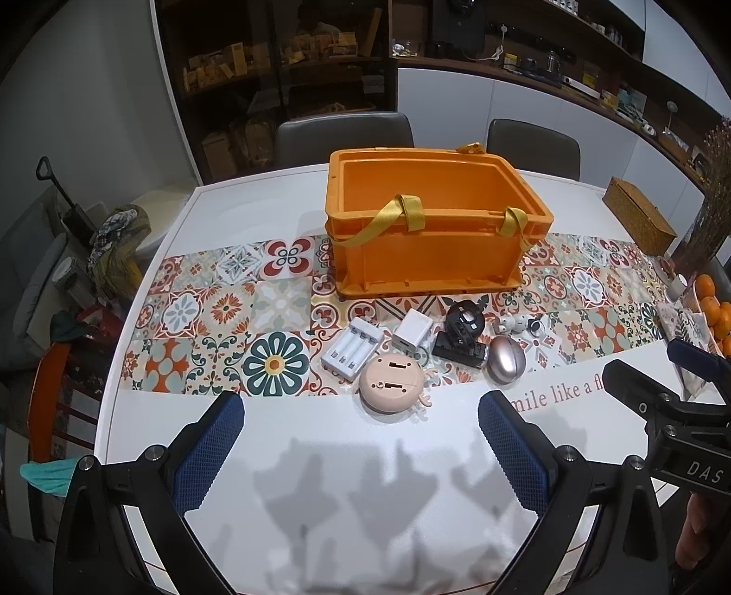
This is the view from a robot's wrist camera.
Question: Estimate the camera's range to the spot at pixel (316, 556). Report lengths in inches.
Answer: 8.2

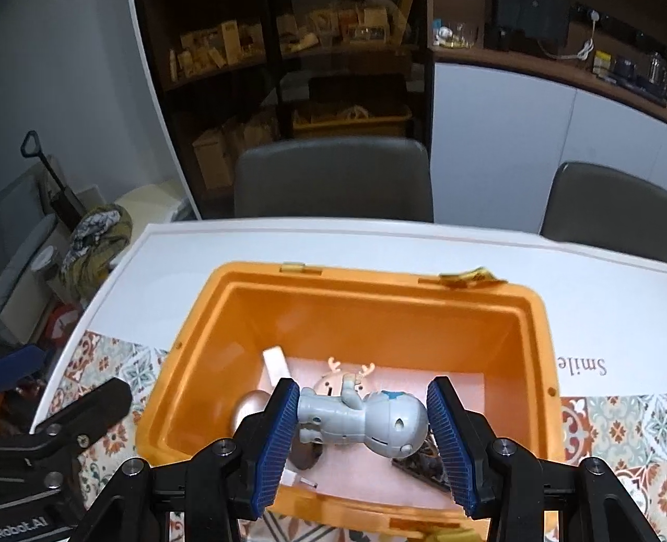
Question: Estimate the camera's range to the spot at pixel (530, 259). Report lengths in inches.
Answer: 17.6

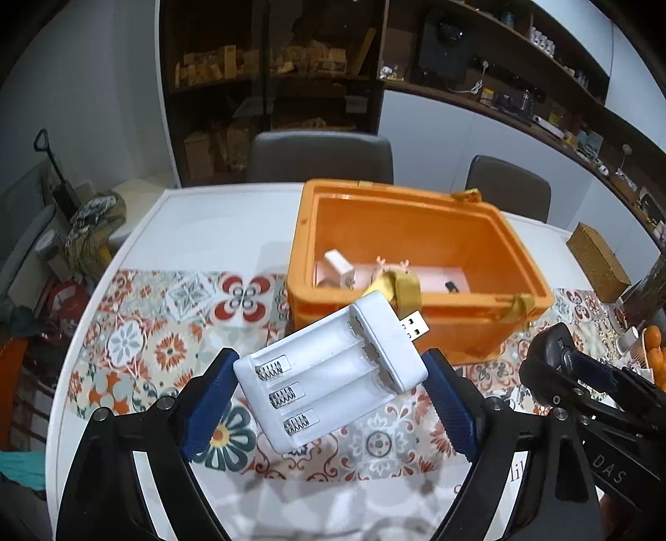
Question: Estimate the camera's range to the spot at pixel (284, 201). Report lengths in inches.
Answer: 21.2

